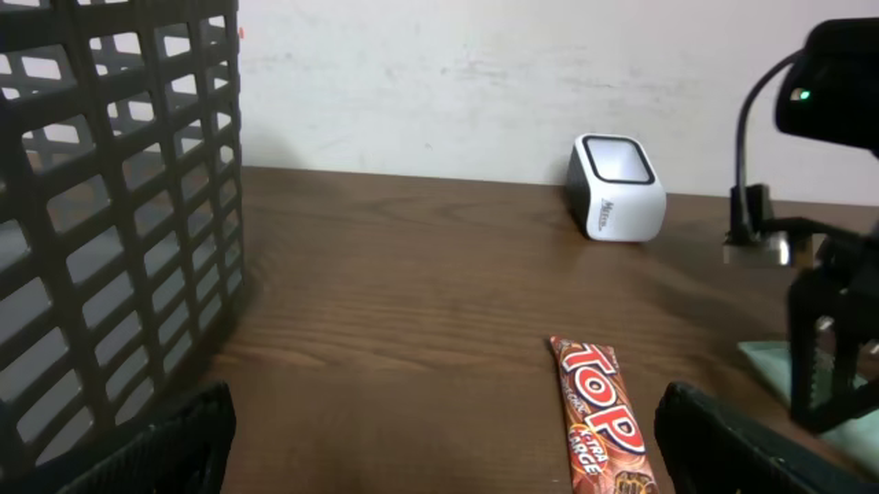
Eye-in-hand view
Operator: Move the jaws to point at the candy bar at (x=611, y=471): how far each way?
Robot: right by 96 mm; down by 151 mm
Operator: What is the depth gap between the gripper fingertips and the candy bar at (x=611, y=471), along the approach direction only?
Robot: 99 mm
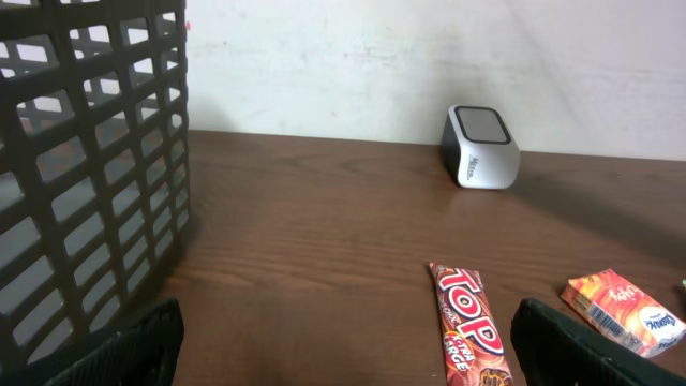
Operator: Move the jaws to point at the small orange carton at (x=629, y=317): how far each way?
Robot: right by 233 mm; down by 143 mm
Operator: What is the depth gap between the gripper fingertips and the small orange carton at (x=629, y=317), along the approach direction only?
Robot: 138 mm
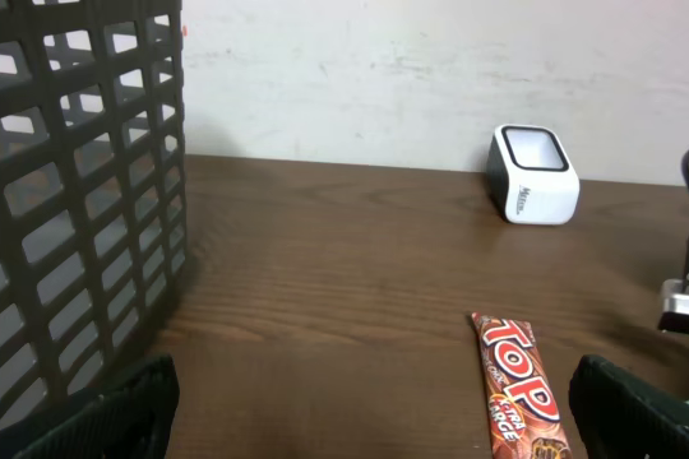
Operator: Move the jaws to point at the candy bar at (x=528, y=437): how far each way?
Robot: right by 96 mm; down by 151 mm
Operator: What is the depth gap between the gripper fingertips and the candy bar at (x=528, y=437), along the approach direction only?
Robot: 99 mm
